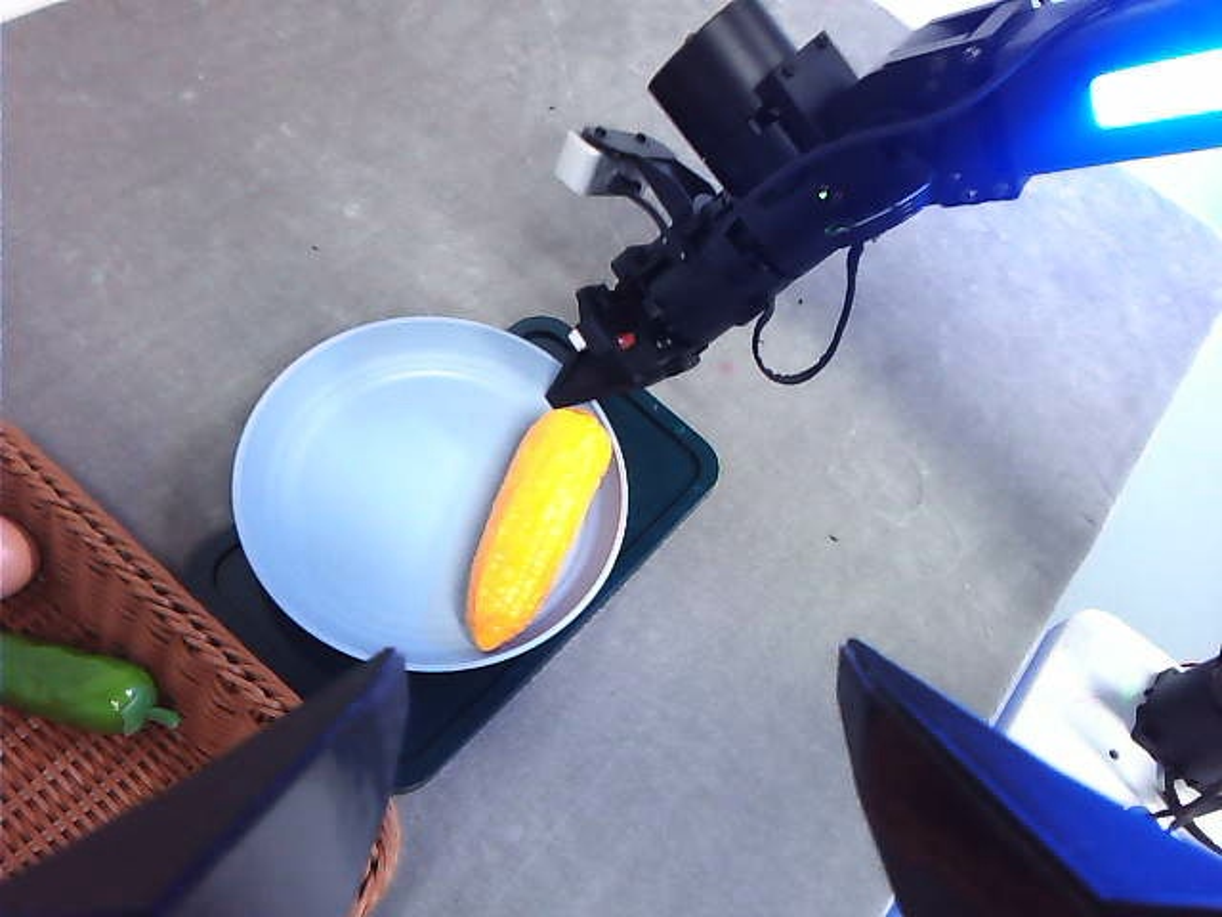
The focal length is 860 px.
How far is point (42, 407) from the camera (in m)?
0.47
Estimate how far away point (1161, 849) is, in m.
0.07
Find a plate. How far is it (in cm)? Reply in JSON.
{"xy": [365, 497], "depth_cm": 48.1}
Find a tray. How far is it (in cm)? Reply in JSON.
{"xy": [669, 469], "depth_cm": 53.4}
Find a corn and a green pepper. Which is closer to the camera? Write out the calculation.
Corn: pixel (539, 526), depth ≈ 45.2 cm
Green pepper: pixel (67, 684), depth ≈ 36.4 cm
Compare the depths: 36.4 < 45.2
Closer: green pepper
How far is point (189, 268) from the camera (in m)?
0.54
